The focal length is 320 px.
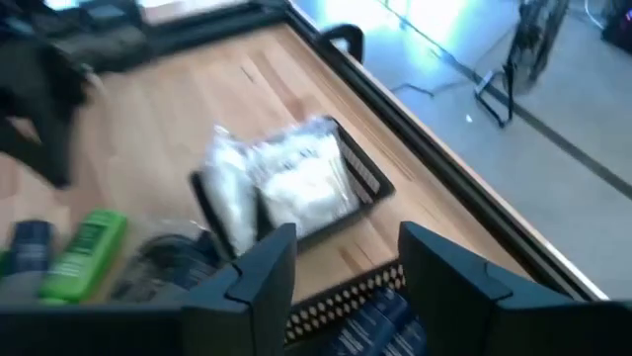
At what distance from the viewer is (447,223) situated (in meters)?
0.32

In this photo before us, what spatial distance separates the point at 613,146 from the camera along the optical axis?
1497 millimetres

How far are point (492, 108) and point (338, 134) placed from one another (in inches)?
63.25

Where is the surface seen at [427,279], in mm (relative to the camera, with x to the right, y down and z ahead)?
(27, 26, 84)

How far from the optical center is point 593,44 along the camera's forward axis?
203.4cm

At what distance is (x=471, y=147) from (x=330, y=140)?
137.7cm

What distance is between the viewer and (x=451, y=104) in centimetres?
167.5

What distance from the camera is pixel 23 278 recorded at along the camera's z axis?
268mm

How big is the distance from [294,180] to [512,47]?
1.50m

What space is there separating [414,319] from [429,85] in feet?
5.67

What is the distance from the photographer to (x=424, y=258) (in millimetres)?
85

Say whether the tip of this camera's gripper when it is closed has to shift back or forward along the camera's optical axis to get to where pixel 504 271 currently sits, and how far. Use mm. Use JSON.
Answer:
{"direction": "back", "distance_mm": 39}

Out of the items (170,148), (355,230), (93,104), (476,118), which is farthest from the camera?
(476,118)

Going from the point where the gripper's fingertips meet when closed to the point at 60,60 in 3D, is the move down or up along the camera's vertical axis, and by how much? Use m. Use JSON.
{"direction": "up", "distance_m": 0.088}

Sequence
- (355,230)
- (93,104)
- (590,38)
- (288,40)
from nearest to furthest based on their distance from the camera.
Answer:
1. (355,230)
2. (93,104)
3. (288,40)
4. (590,38)

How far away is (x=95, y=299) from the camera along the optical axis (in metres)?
0.28

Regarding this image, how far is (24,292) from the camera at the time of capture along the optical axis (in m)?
0.26

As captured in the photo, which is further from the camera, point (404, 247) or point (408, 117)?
point (408, 117)

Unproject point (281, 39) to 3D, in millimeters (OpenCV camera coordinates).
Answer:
(-66, -229, 526)

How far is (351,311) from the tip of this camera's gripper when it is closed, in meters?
0.16

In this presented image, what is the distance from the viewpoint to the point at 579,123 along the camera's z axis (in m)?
1.59

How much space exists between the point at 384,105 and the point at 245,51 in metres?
0.25

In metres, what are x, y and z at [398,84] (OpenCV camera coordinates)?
(0.422, -0.520, 1.776)

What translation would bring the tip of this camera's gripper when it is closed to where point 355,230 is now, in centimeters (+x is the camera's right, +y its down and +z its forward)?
(2.3, 3.3, 20.8)

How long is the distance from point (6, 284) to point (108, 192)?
111mm

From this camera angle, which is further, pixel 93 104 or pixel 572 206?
pixel 572 206

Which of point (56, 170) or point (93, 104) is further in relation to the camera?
point (93, 104)
